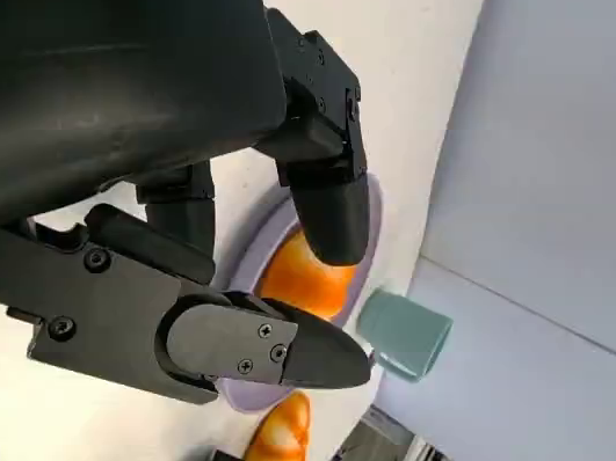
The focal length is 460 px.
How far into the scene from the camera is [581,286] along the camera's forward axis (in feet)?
1.772

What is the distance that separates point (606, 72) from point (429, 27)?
7.29 inches

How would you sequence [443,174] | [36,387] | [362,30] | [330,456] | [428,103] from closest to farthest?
[36,387] → [362,30] → [428,103] → [443,174] → [330,456]

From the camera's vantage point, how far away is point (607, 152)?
0.469m

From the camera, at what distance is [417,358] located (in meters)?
0.524

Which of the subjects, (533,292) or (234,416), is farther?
(533,292)

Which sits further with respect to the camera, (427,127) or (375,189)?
(427,127)

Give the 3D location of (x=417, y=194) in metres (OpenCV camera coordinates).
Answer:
(0.131, -0.044, 0.560)

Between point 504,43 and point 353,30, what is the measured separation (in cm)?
26.6

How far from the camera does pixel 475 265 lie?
2.061 feet

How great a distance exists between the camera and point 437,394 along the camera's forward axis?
77.9 centimetres

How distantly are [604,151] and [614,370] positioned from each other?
10.70 inches

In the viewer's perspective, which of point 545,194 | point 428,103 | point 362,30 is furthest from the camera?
point 545,194

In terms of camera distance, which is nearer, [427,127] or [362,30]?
[362,30]

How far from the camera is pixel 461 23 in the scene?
454 millimetres

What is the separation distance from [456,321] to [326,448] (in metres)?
0.288

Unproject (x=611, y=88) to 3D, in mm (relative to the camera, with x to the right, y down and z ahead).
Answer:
(290, -136, 446)

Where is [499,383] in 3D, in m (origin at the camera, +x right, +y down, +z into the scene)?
(0.284, 0.229, 0.678)

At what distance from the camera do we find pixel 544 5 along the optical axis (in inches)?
18.00

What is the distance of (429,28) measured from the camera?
15.88 inches

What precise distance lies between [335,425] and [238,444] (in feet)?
1.071

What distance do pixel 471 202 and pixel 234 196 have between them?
40.9 cm

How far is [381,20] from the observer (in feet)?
1.089
